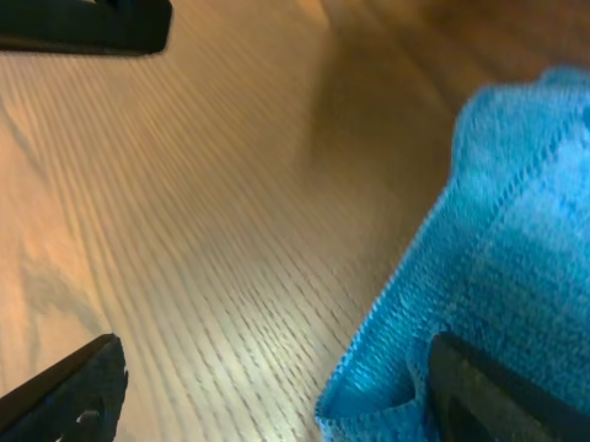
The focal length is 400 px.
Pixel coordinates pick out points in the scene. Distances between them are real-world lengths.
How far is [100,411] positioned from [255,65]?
17.4 centimetres

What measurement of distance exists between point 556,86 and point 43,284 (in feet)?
0.87

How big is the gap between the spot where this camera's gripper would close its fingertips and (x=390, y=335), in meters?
0.04

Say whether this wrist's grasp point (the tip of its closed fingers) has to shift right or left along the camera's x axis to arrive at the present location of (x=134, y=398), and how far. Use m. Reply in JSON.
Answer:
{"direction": "left", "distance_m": 0.067}

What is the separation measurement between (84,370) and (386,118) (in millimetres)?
141

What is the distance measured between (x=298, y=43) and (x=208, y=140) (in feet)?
0.22

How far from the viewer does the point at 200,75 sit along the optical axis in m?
0.22

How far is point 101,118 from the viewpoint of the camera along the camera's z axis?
0.24 meters

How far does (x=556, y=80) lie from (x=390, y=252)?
3.30 inches

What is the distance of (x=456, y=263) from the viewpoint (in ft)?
0.41

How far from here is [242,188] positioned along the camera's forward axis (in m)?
0.19

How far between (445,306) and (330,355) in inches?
1.91

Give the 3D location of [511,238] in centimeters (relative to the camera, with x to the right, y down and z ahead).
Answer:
(6.4, 0.5, 12.2)

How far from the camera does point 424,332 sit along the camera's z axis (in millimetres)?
121

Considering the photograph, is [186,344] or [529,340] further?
[186,344]

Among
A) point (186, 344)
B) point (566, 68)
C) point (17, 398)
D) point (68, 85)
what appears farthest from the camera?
point (68, 85)

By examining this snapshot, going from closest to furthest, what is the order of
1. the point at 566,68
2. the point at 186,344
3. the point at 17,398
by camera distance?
the point at 17,398 < the point at 566,68 < the point at 186,344

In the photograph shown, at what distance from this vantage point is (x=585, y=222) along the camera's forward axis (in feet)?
0.38

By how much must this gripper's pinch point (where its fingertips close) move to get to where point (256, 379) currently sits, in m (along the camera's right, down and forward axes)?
(-0.009, 0.029, 0.063)

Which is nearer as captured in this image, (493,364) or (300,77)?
(493,364)

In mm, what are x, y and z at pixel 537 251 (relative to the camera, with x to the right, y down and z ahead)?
(71, 9, 120)

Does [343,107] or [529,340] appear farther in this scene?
[343,107]

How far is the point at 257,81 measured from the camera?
0.20m

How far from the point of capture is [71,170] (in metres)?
0.24

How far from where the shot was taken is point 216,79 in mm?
213

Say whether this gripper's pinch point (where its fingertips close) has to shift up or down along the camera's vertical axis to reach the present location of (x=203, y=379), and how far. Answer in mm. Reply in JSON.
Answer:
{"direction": "down", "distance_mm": 33}

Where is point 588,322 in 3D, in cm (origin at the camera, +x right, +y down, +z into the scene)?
(8.0, 2.8, 11.4)
